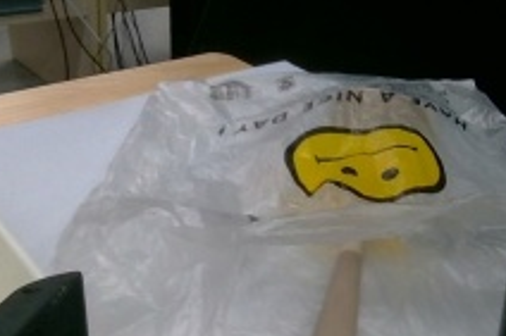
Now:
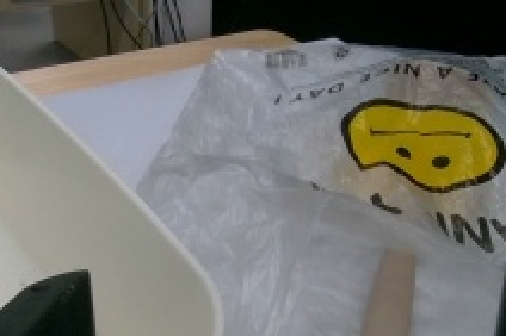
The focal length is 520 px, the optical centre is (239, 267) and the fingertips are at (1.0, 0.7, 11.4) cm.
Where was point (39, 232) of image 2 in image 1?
out of view
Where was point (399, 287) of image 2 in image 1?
[340, 326]
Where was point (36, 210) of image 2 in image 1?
out of view
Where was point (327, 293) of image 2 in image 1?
out of view
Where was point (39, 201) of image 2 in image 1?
out of view
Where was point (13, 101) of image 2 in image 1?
out of view
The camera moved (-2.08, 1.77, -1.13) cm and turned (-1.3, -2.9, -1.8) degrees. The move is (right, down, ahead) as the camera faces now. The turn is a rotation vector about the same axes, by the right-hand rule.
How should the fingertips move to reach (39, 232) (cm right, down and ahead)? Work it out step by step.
Match in image 1: out of view, so can't triangulate
Depth ≈ 25.0 cm
Right of the camera = (x − centre x) × depth ÷ focal length = (39 − 239) × 25.0 ÷ 520 = -9.6 cm
Down from the camera = (y − centre y) × depth ÷ focal length = (232 − 267) × 25.0 ÷ 520 = -1.7 cm
From the fingertips = (right, down, depth) − fingertips = (-9.6, -1.7, 25.0) − (1.0, 0.7, 11.4) = (-10.6, -2.4, 13.6) cm
Between the fingers? no
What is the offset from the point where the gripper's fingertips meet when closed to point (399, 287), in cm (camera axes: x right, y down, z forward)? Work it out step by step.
Match in image 1: (340, 326)
Lens distortion: small
Without the rotation = (340, 326) rotated by (1.3, 2.9, 1.8) degrees = (366, 318)
Disparity in x = 366 − 399 = -33 px
Pixels from centre = 366 − 239 = 127 px
Depth = (focal length × move right − pixels from centre × move ahead) ÷ disparity = (520 × (-2.08) − 127 × (-1.13)) ÷ (-33) = (-1081.6 − (-143.51)) ÷ (-33) = -938.09 ÷ (-33) = 28.4 cm
Right of the camera = (x − centre x) × depth ÷ focal length = (399 − 239) × 28.4 ÷ 520 = 8.7 cm
Down from the camera = (y − centre y) × depth ÷ focal length = (287 − 267) × 28.4 ÷ 520 = 1.1 cm
From the fingertips = (right, down, depth) − fingertips = (8.7, 1.1, 28.4) − (1.0, 0.7, 11.4) = (7.7, 0.4, 17.0) cm
Between the fingers? no
